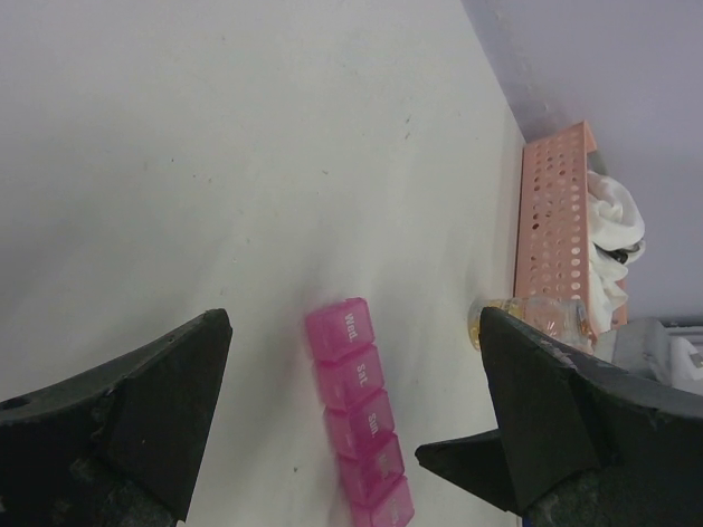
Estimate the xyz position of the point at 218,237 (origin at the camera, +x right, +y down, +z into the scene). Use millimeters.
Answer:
(-65, -13, 213)

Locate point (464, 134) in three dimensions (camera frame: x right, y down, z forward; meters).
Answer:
(0.120, -0.137, 0.459)

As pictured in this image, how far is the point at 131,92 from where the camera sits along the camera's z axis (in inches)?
7.41

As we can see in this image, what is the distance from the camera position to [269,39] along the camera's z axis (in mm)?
256

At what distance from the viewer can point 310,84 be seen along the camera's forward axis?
27.8cm

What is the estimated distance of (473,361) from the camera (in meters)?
0.405

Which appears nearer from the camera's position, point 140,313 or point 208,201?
point 140,313

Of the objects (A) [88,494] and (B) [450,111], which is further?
(B) [450,111]

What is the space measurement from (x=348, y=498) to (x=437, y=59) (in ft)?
1.290

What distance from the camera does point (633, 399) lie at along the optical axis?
7.2 centimetres

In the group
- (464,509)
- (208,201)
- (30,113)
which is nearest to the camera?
(30,113)

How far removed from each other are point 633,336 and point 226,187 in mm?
192

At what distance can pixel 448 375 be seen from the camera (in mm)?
367

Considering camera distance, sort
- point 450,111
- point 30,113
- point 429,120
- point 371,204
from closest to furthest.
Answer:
point 30,113
point 371,204
point 429,120
point 450,111

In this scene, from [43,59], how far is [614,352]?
0.243m

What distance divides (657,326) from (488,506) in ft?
0.995

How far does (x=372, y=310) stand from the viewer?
299 millimetres

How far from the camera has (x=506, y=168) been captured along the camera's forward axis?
0.547 metres

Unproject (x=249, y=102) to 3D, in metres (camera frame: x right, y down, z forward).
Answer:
(-0.056, -0.088, 0.238)

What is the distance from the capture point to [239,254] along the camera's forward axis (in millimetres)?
221

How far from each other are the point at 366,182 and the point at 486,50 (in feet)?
1.160

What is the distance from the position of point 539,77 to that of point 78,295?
23.92 inches

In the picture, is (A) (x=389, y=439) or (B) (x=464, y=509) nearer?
(A) (x=389, y=439)
